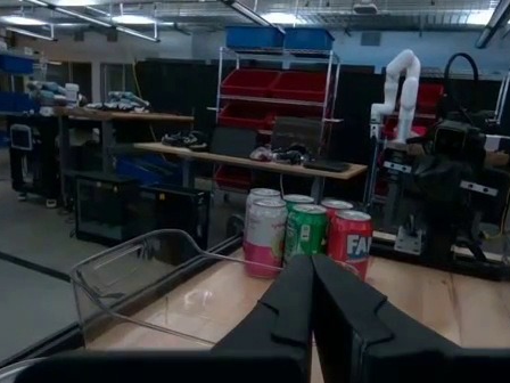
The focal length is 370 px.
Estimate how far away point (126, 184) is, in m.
2.79
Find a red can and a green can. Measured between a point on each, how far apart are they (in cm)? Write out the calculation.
Red can: pixel (351, 227), depth ~ 53.3 cm
Green can: pixel (305, 221), depth ~ 54.8 cm
Offset in the image plane ~ 6.5 cm
Depth offset = 54.8 - 53.3 = 1.5 cm
Total distance = sqrt(offset in the image plane**2 + depth offset**2) = sqrt(6.5**2 + 1.5**2) = 6.7 cm
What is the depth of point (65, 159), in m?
3.51
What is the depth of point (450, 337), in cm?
47.3
